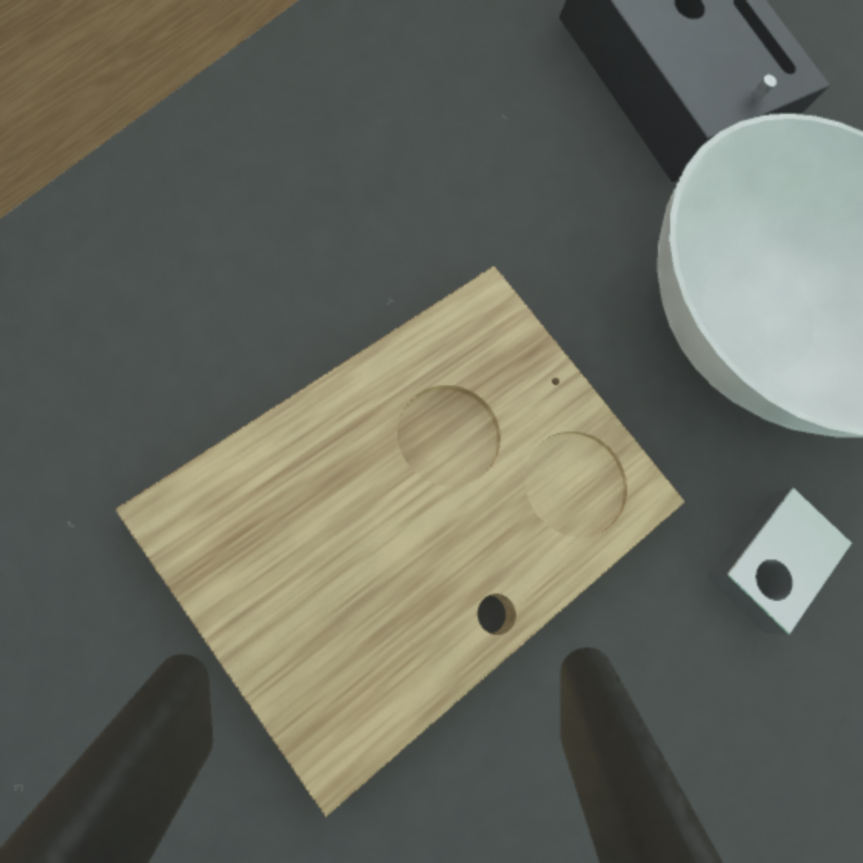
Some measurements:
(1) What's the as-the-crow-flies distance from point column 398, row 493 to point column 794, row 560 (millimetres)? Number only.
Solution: 202
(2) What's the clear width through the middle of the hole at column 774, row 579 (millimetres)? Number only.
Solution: 20
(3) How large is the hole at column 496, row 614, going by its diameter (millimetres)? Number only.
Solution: 18
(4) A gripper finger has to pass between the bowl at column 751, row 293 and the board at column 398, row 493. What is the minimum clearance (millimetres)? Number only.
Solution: 46
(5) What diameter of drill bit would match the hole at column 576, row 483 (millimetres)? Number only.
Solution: 53
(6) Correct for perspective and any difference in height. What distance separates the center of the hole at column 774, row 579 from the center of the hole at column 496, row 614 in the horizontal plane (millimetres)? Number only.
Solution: 142
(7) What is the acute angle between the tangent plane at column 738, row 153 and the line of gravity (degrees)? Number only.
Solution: 21
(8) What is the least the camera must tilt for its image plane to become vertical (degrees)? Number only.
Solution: 72
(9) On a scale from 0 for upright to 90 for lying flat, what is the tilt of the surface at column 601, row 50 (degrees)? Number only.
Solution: 0
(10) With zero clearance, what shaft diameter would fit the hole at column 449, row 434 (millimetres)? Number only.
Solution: 51
